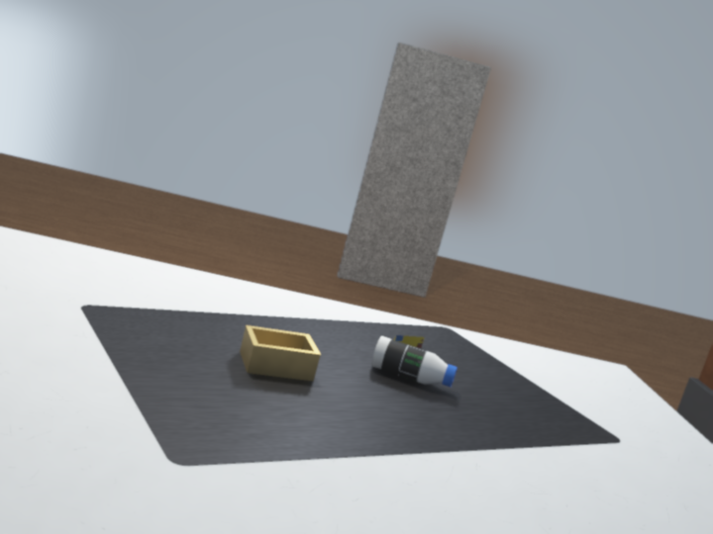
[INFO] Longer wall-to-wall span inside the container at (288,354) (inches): 3.0
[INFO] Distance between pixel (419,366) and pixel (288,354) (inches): 7.9
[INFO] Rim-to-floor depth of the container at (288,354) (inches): 1.2
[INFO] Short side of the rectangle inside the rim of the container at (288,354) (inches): 2.2
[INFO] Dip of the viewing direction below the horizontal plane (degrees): 13
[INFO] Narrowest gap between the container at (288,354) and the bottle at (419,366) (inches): 3.9
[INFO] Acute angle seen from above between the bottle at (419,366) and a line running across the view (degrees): 16
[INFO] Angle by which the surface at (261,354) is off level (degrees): 90
